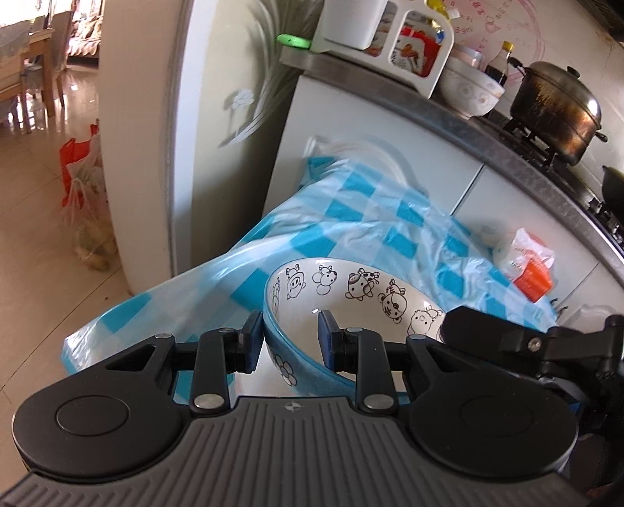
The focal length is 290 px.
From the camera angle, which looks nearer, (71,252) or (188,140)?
(188,140)

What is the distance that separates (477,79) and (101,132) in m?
0.705

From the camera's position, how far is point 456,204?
50.6 cm

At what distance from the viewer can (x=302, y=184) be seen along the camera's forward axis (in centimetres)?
61.3

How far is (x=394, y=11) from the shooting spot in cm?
34.9

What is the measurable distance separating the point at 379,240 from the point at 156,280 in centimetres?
53.9

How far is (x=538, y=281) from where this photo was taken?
40.3 centimetres

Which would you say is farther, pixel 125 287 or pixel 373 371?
pixel 125 287

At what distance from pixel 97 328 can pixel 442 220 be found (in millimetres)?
563

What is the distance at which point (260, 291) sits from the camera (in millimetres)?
298

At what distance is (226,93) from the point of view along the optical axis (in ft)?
1.583

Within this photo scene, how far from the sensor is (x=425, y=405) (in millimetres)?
55

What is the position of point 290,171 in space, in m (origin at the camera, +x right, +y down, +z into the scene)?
(-0.015, -0.166, 0.633)

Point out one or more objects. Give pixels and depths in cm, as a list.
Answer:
- blue-checked table (374,234): 42.4 cm
- orange packet (532,269): 40.4 cm
- bowl (351,308): 20.4 cm
- red bag (76,164): 83.7 cm

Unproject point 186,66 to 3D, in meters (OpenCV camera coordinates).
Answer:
(-0.147, -0.239, 0.313)

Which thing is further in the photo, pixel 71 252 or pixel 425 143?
pixel 71 252

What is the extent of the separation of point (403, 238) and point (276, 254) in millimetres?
216

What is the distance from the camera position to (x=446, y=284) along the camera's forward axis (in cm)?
39.4
